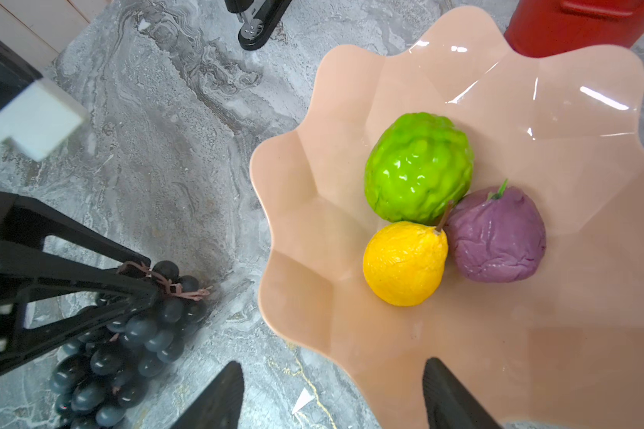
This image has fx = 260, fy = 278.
Which horizontal direction in the frame leads the bumpy lime-green fruit at (421,159) to the salmon-pink fruit bowl at (547,344)?
Right

To be placed on the yellow fruit at (406,253), does the bumpy lime-green fruit at (421,159) have to go down or up in the frame?
Down

Compared with the salmon-pink fruit bowl at (547,344), is the yellow fruit at (406,253) on the right or the left in the picture?
Left

In the image, to move the salmon-pink fruit bowl at (547,344) to the yellow fruit at (406,253), is the direction down or up?
Up

which way would the purple fruit at (496,232) have to go, left or right, to be in the middle of the frame horizontally?
Left

